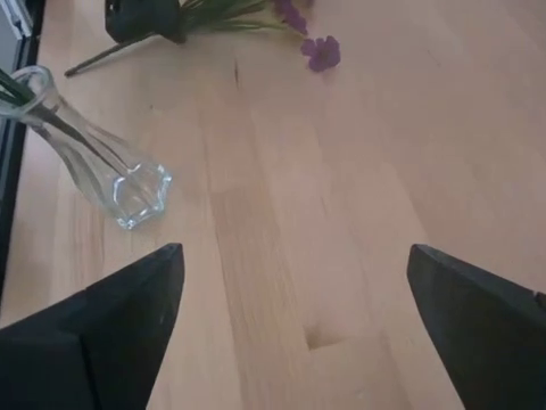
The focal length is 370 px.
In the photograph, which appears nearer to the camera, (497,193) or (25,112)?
(25,112)

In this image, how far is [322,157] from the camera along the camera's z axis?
287mm

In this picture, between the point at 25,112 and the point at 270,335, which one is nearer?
the point at 25,112

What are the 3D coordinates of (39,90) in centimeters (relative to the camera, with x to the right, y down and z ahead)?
(-12.9, -6.3, 19.8)

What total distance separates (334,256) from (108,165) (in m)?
0.172

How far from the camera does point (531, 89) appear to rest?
10.92 inches

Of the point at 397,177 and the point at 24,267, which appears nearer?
the point at 397,177

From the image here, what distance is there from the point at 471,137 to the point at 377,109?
0.072m

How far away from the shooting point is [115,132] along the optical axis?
34.8 cm

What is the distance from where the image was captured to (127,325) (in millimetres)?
72

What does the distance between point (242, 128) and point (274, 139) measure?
0.032 meters

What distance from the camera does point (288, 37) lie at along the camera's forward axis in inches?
14.05

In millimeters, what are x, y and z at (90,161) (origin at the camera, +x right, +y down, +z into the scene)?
(-123, -30, 244)

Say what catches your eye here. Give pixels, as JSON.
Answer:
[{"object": "clear glass vase", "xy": [116, 171]}]

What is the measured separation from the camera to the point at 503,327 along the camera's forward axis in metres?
0.071

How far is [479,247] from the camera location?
23.4 centimetres

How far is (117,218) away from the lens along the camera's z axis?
29.4 centimetres

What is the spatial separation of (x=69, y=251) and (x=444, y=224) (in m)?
0.286
